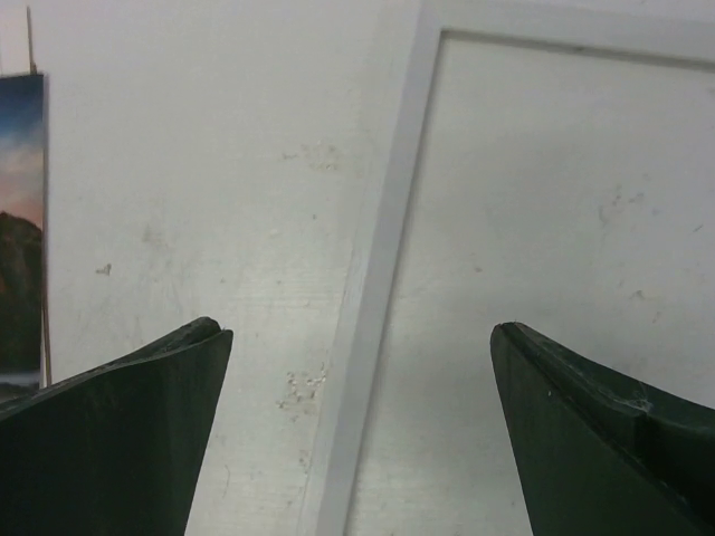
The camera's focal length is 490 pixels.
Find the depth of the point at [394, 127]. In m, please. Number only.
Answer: 0.30
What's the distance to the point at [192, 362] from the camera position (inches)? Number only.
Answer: 5
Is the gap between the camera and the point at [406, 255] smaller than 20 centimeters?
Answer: Nope
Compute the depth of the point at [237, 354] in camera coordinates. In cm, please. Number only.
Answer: 30
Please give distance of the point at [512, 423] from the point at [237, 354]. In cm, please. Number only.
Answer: 21
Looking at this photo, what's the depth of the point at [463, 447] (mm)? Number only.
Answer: 280
